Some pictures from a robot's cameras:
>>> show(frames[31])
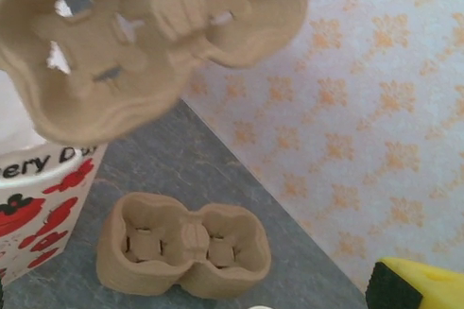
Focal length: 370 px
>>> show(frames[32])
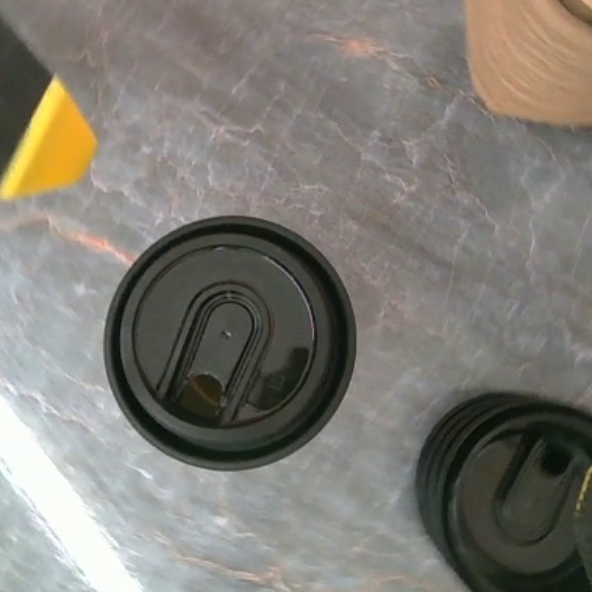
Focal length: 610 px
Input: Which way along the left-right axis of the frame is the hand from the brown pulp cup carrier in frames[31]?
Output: right
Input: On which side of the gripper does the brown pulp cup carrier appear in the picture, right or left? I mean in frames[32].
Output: right
